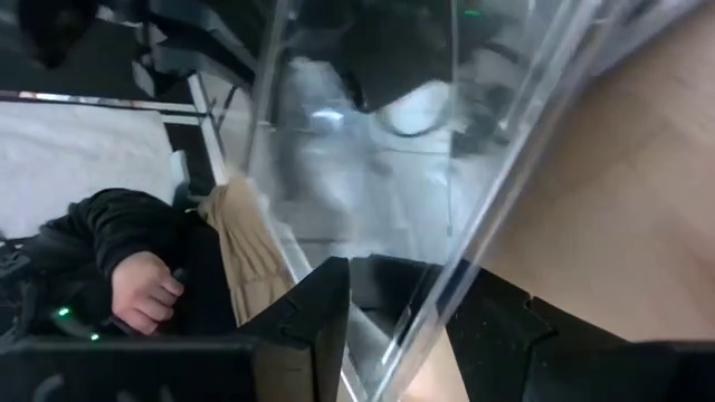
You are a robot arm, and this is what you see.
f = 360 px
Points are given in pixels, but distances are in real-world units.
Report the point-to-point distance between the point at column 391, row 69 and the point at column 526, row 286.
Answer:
Straight line: 3.7 inches.
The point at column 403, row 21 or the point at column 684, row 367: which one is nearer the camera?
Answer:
The point at column 684, row 367 is in front.
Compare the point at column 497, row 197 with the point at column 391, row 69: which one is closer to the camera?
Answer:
The point at column 497, row 197, I think.
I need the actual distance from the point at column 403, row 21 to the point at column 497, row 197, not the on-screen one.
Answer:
That's roughly 3.0 inches.
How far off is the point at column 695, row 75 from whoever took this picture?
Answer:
About 3.3 inches.
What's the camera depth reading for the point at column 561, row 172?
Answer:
Estimated at 4.2 inches.
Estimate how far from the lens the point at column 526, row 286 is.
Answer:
The camera is 4.5 inches from the point at column 526, row 286.
